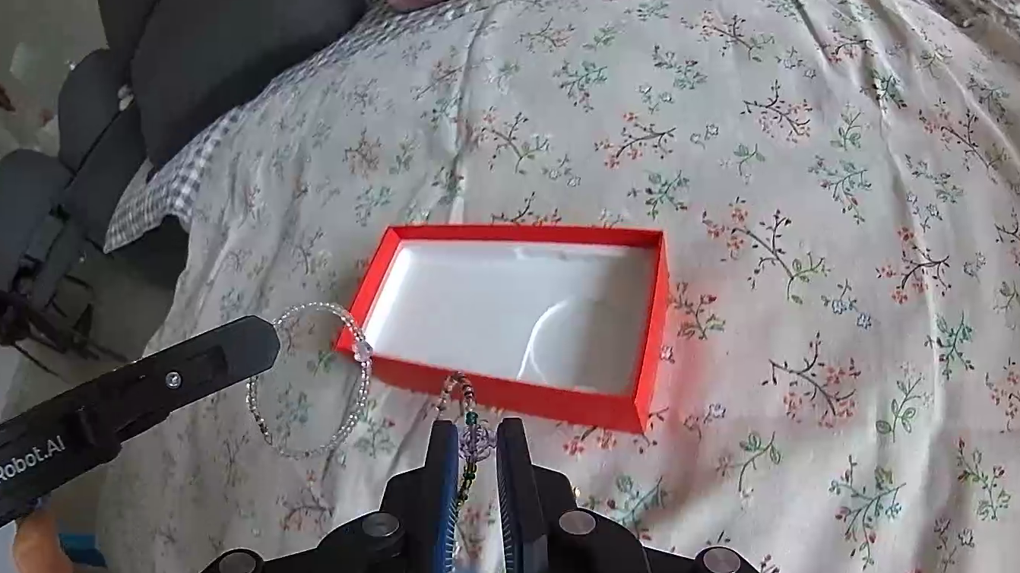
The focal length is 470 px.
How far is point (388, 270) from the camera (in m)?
0.30
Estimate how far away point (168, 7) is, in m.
0.66
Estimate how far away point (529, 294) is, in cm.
26.1
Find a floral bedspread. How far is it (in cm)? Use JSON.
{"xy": [863, 182], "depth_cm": 22.0}
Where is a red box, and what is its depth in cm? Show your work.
Pixel: (445, 299)
Endpoints: (493, 406), (521, 226)
Apparent size = sqrt((521 - 493)^2 + (406 - 226)^2) = 182 px
True size: about 10.3 cm
Depth = focal length * true size / apparent size = 470 * 10.3 / 182 = 26.6 cm
